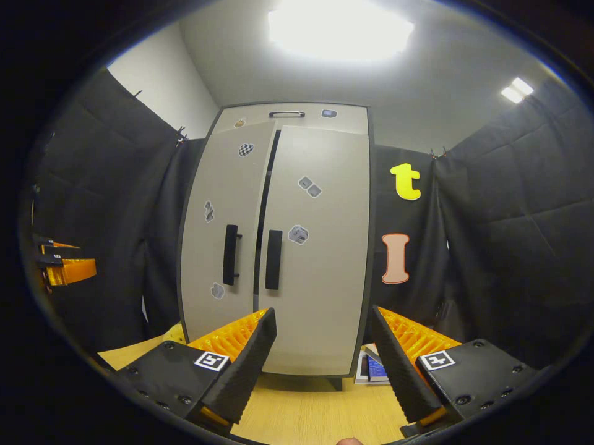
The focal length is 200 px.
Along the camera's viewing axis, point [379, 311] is 12.6 cm out.
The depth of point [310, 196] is 44.7 cm.
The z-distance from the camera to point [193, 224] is 49.5 cm.
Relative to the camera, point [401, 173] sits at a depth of 111.7 cm.
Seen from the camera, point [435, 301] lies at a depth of 86.9 cm.
